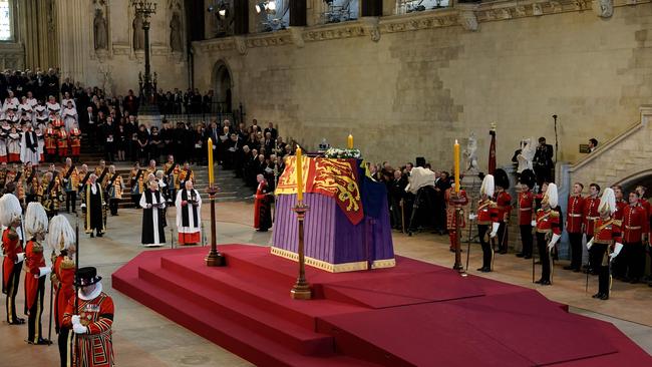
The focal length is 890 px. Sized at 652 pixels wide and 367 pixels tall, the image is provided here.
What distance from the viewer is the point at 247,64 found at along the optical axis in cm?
3078

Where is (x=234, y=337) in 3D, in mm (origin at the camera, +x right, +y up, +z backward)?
(-1103, -1851, -10664)

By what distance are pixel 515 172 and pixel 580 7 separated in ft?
11.9

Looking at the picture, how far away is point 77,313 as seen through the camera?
852cm

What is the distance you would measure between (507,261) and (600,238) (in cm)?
284

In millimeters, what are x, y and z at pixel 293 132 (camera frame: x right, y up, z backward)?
(-1039, 1614, -28266)

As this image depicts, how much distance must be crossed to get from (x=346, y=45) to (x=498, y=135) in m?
6.83

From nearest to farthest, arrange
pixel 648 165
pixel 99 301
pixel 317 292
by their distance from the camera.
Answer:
pixel 99 301
pixel 317 292
pixel 648 165

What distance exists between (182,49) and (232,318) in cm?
2388

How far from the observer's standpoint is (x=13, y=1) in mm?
35500

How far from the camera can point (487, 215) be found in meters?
15.5

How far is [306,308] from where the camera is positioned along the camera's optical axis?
1048 centimetres

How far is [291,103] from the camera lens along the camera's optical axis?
28297mm

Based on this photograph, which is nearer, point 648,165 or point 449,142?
point 648,165

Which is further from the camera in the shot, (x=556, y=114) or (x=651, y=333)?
(x=556, y=114)

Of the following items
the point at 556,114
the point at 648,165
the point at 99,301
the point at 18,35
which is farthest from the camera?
the point at 18,35

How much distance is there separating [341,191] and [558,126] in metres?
8.68

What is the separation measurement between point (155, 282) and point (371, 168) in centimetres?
752

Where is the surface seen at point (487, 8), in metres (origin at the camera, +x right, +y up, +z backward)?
(3.71, 4.01, -20.31)

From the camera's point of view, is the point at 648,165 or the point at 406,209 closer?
the point at 648,165

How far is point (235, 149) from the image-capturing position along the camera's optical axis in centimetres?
2714

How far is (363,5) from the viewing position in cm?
2425

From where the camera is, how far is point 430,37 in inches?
880
